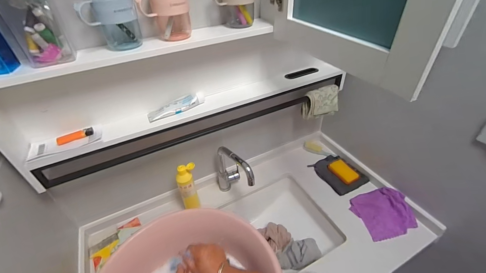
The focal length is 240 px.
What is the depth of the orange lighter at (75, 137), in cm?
60.3
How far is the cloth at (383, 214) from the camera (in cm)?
82.5
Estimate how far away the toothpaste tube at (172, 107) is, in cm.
68.1
